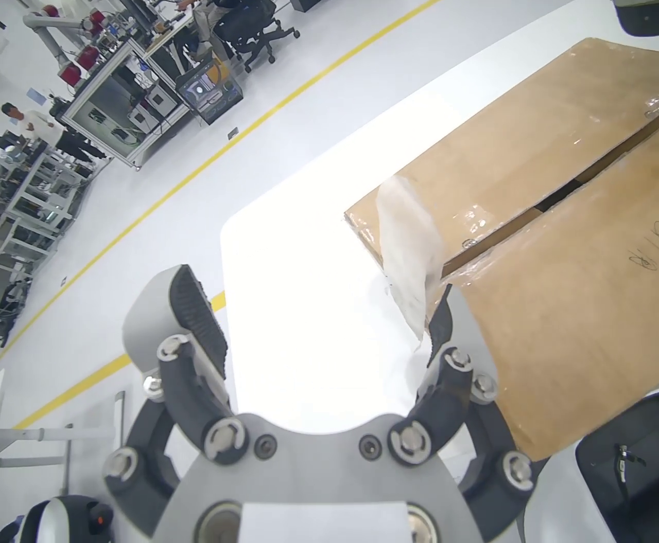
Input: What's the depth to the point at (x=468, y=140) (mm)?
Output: ~226 millimetres
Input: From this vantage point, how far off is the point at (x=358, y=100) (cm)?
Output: ~159.4 centimetres
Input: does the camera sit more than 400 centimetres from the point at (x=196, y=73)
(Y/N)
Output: N
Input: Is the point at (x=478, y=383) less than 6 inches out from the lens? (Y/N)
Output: Y
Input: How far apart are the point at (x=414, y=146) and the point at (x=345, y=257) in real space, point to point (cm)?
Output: ~25.0 centimetres
